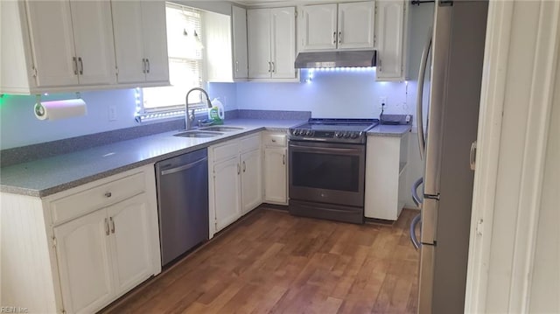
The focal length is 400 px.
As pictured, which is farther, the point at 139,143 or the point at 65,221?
the point at 139,143

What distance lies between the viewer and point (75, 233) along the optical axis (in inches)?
87.7

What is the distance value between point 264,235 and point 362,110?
1765 mm

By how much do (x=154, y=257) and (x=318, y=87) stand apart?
103 inches

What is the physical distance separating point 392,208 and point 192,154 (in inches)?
77.7

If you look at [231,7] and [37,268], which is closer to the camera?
[37,268]

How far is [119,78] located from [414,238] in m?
2.20

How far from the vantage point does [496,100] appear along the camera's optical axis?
0.85 m

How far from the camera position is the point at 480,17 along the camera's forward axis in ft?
5.42

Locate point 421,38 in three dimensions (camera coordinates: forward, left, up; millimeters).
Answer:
(4043, -1414, 1182)

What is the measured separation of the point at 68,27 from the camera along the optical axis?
242cm

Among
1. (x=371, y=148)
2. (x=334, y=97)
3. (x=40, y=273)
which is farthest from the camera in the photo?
(x=334, y=97)

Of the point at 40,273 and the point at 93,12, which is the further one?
the point at 93,12

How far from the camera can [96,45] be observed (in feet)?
8.63

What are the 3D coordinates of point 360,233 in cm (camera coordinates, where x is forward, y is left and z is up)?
(378, -75, -71)

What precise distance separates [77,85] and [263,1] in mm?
2365

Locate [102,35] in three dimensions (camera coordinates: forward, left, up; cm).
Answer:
(267, 117, 80)

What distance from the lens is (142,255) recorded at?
9.02ft

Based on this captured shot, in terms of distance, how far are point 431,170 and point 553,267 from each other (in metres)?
1.04

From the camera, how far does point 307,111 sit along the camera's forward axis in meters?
4.68

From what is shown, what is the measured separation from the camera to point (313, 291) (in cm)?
277

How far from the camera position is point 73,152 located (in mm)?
2895

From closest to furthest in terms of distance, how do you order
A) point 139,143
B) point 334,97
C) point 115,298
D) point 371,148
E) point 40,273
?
1. point 40,273
2. point 115,298
3. point 139,143
4. point 371,148
5. point 334,97
